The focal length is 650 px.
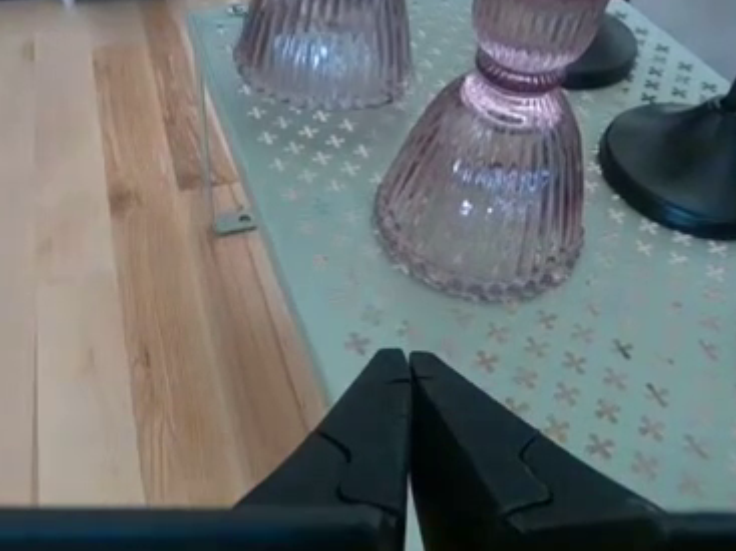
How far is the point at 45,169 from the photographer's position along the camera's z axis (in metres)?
0.423

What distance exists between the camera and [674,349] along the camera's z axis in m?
0.190

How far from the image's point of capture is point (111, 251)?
0.382 meters

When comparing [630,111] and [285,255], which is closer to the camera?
[285,255]

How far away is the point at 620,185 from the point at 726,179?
0.034 m

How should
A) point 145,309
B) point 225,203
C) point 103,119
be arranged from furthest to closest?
point 103,119 → point 225,203 → point 145,309

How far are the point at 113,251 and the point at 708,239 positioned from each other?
12.16 inches

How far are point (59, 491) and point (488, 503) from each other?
278 millimetres

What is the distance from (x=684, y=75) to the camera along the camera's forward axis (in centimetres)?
29.7

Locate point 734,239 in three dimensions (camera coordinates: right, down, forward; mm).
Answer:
(122, -12, 221)

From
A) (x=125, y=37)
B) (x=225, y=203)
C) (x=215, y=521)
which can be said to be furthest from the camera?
(x=125, y=37)

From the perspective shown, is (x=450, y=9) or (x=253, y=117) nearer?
(x=253, y=117)

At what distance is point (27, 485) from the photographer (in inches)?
11.31

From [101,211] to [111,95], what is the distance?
0.414 ft

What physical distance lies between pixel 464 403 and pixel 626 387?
0.113 metres

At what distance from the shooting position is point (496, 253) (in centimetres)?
20.0

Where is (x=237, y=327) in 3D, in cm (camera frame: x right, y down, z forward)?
(-7.1, 2.8, 35.4)

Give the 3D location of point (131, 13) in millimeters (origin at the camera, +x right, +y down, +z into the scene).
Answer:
(-206, -228, 560)

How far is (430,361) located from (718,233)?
15.9cm

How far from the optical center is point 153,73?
0.503 meters

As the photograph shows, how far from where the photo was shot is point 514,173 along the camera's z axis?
0.192 m

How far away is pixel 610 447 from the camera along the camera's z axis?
6.61 inches

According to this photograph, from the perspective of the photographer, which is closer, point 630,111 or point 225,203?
point 630,111
